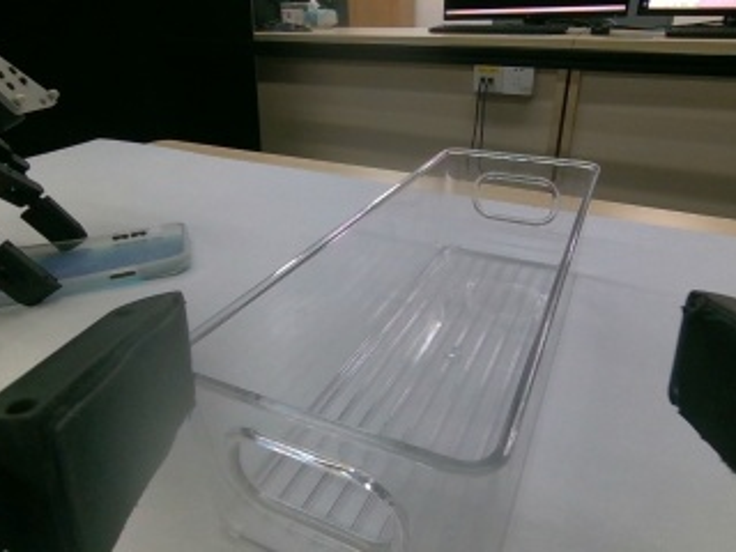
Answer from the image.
nearer to lens (pixel (610, 339) / pixel (548, 311)):
pixel (548, 311)
pixel (392, 327) camera range:
28 centimeters
pixel (247, 238) depth (from camera):
40 centimeters
viewer distance to pixel (688, 37):
123 centimeters
lens-to-pixel (624, 502) distance:
18 centimeters
pixel (571, 355) depth from viewpoint:
26 centimeters
